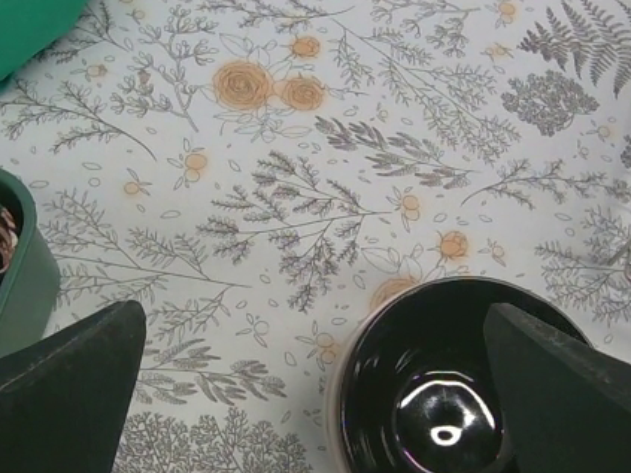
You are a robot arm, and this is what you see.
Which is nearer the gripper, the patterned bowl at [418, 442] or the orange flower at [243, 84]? The patterned bowl.
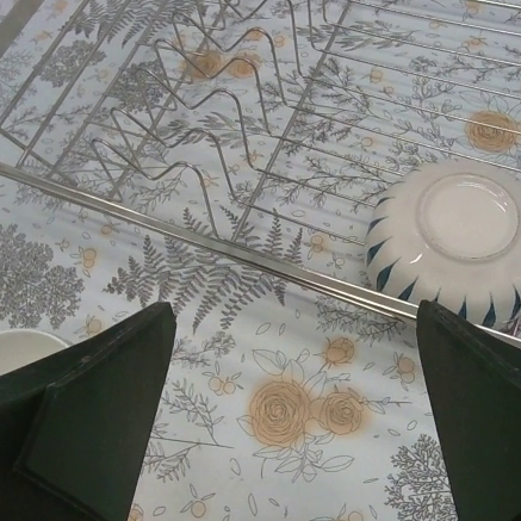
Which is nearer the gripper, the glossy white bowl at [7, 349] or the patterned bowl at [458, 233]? The patterned bowl.
